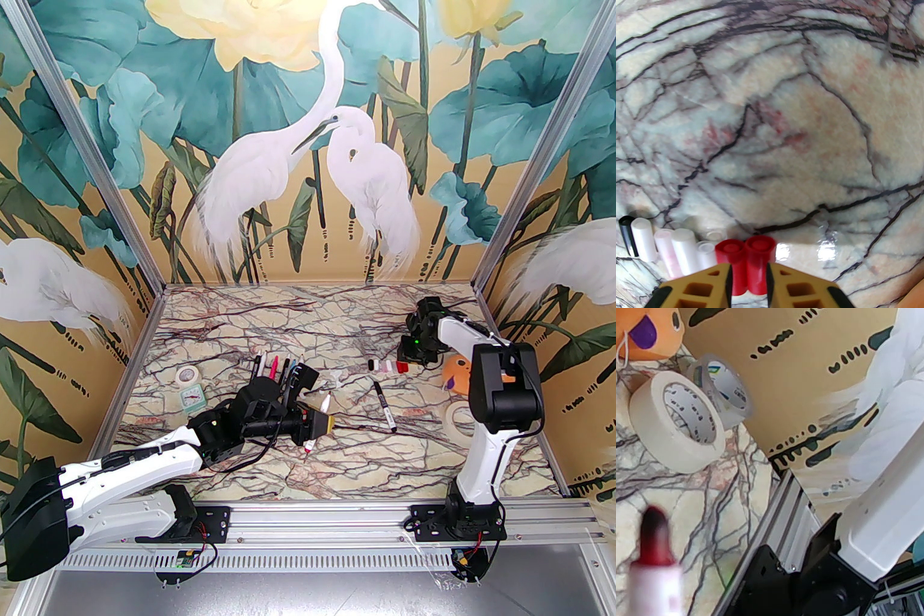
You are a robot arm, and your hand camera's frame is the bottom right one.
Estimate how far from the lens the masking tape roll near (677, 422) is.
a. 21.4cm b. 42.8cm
b. 42.8cm

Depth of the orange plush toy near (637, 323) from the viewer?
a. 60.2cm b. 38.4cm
b. 38.4cm

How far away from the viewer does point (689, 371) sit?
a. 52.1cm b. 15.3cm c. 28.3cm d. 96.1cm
a. 52.1cm

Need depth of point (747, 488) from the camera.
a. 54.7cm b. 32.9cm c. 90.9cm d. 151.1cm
a. 54.7cm

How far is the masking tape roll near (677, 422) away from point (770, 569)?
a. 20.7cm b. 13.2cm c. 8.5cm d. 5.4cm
a. 20.7cm

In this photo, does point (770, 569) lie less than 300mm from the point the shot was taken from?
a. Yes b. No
b. No

